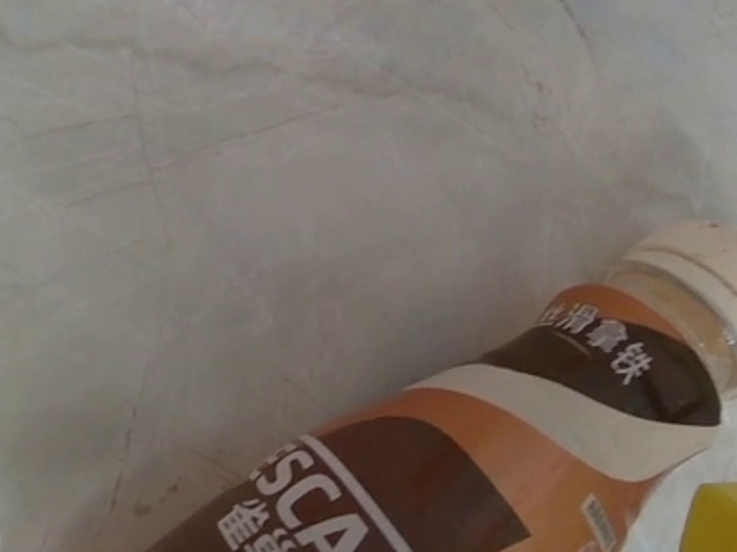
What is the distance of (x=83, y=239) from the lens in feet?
0.446

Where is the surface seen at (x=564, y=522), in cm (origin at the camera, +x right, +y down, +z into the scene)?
(2.8, 3.6, 11.5)

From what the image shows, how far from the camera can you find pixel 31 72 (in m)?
0.129

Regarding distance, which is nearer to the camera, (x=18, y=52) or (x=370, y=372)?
(x=18, y=52)

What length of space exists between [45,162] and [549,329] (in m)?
0.096

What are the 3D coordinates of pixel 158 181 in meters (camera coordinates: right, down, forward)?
(-0.040, -0.018, 0.139)

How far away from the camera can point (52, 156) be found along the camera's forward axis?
132 millimetres

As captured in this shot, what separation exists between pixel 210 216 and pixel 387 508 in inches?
2.56

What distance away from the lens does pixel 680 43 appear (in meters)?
0.169

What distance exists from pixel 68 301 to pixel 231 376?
34mm

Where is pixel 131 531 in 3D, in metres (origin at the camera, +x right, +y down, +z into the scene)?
(-0.046, 0.050, 0.146)

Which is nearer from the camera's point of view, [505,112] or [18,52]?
[18,52]

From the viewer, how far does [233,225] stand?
0.474 feet

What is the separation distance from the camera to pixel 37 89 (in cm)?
13.0

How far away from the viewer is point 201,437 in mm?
148

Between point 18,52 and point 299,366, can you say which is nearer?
point 18,52

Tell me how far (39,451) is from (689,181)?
148 millimetres

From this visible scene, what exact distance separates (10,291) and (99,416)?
0.095ft

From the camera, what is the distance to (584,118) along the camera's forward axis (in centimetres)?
16.4

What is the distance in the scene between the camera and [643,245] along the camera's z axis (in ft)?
0.515

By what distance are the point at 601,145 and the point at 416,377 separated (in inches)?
2.52
